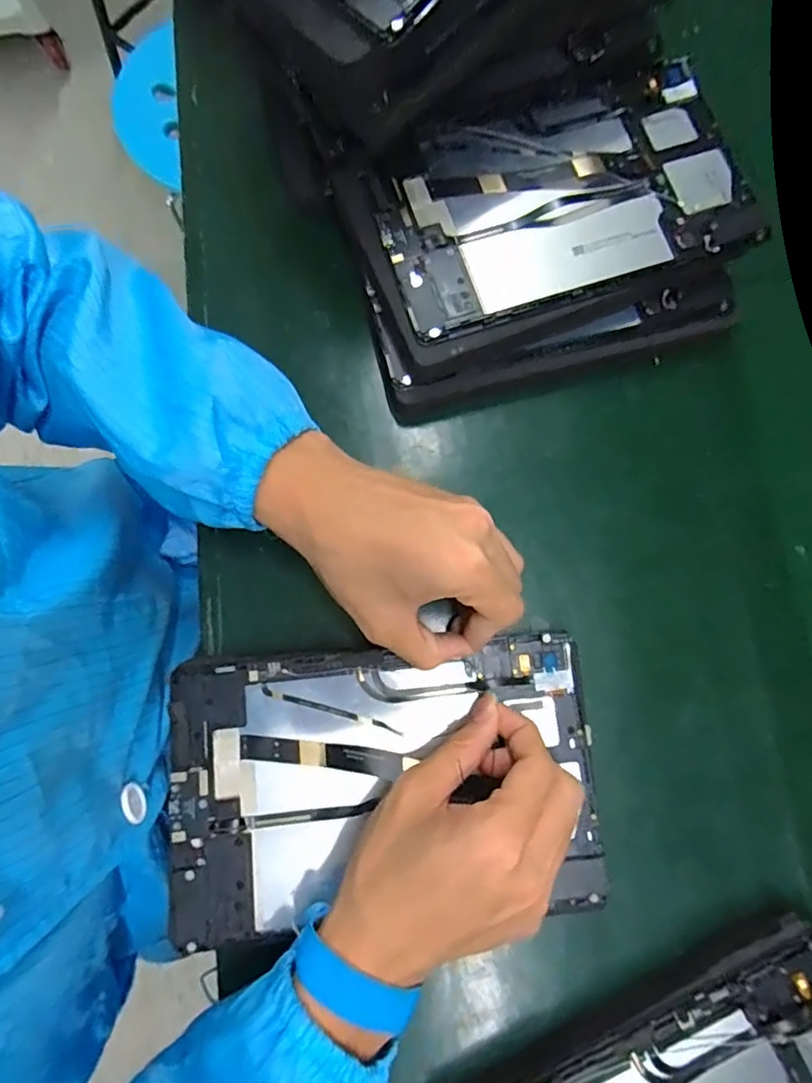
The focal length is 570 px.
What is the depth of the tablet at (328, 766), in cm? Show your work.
Edges: (166, 810), (592, 763)
Real span ≈ 24.8 cm
Span in pixels = √((592 − 166)² + (810 − 763)²) = 429 px
Depth = focal length × real span ÷ span in pixels = 570 × 24.8 ÷ 429 = 33.0 cm
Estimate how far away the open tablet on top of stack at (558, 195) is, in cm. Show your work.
Edges: (364, 277), (728, 150)
Real span ≈ 25.0 cm
Span in pixels = √((728 − 364)² + (277 − 150)²) = 386 px
Depth = focal length × real span ÷ span in pixels = 570 × 25.0 ÷ 386 = 36.9 cm
